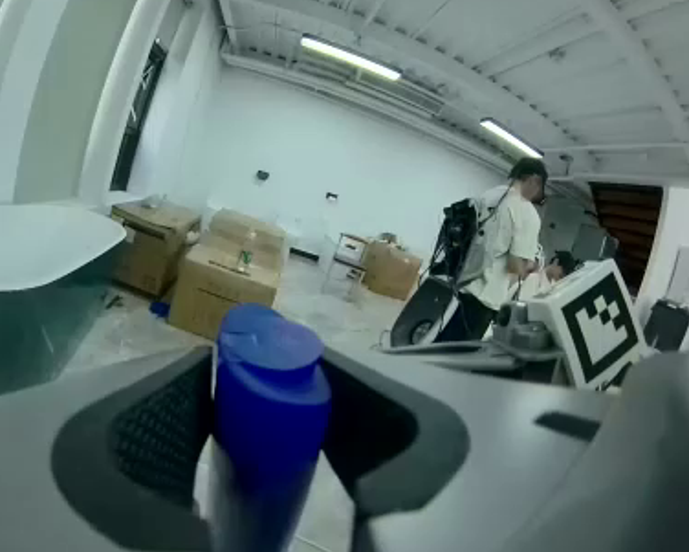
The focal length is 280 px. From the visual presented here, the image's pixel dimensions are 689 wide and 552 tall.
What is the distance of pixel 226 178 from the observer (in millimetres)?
3558

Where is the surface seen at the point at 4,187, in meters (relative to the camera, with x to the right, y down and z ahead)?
(-1.452, -0.297, 0.580)

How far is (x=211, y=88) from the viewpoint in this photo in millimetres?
2888

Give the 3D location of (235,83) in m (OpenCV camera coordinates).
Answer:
(-1.451, -2.770, 3.136)

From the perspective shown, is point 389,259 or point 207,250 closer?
point 207,250

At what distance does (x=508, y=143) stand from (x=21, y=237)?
18.969 feet

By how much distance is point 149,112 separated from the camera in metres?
1.878

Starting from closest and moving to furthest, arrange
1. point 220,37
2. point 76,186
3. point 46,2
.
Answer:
point 46,2 → point 76,186 → point 220,37

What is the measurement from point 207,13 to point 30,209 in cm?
263.8

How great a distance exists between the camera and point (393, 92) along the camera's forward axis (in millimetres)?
3200

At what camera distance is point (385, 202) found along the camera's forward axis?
437.4 centimetres

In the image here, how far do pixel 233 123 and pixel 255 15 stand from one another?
1.558 meters

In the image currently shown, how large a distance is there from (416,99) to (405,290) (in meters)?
2.575

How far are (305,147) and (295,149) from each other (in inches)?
5.58

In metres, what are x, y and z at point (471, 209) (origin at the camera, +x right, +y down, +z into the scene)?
(0.690, -0.323, 1.476)

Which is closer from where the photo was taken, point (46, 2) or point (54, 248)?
point (46, 2)

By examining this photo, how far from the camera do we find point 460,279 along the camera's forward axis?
1492 millimetres

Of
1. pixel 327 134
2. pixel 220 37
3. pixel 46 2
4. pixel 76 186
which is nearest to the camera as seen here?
pixel 46 2

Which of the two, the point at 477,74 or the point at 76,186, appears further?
the point at 477,74

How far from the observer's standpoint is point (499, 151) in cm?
442.7

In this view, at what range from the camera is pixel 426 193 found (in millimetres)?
4519

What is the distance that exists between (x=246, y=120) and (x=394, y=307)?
3.299 metres

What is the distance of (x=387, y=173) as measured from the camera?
13.886ft
